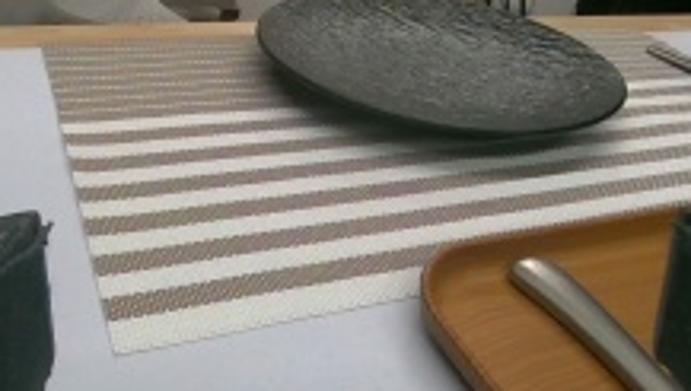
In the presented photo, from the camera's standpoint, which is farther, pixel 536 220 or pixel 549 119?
pixel 549 119

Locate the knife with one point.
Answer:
(635, 376)

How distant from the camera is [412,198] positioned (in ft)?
0.978

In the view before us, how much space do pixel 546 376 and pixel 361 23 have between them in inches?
11.46

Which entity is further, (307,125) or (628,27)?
(628,27)

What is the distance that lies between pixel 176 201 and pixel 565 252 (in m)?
0.152

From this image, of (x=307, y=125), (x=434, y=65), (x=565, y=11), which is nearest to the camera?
(x=307, y=125)

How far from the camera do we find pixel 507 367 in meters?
0.216

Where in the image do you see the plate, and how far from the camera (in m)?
(437, 58), 0.427 m

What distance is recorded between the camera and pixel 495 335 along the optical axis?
8.97 inches

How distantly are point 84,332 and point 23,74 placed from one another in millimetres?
197

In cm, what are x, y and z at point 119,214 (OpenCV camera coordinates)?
(-8.6, 0.7, 25.5)

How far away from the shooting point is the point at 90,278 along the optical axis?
0.223 meters

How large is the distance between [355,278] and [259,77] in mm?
177

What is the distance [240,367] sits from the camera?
20.2 cm

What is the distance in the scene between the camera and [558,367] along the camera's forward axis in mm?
221

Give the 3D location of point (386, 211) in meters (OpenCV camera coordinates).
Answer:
(0.016, 0.007, 0.287)

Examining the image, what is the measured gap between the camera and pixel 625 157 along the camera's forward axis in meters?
0.365

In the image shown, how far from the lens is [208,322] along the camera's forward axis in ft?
0.708
